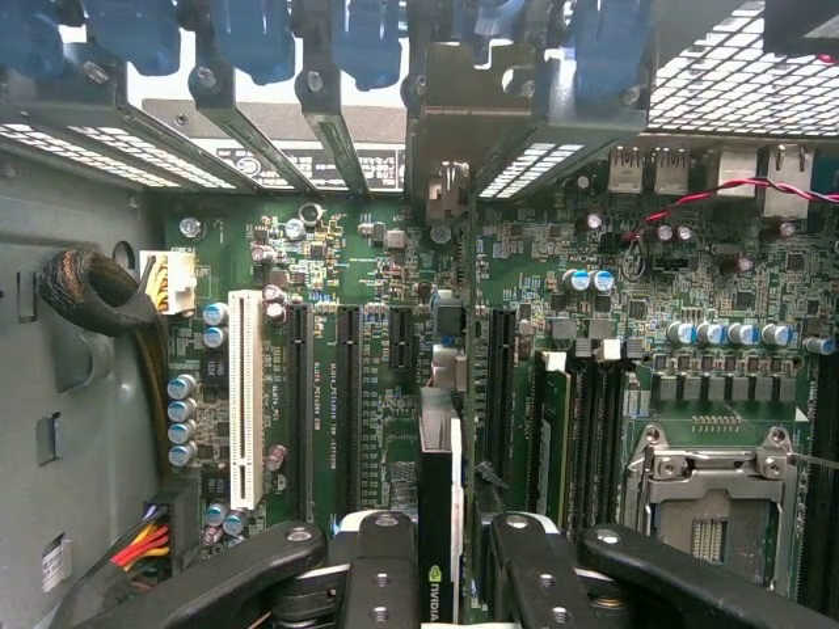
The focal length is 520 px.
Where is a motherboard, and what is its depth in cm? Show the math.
Pixel: (631, 383)
Endpoints: (170, 413), (814, 380)
Size in the image = √((814 - 170)² + (413 - 380)²) = 645 px
Physical size ≈ 27.0 cm
Depth = focal length × physical size / size in the image = 520 × 27.0 / 645 = 21.8 cm
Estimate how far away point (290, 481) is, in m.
0.215
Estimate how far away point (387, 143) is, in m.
0.209
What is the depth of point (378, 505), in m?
0.218
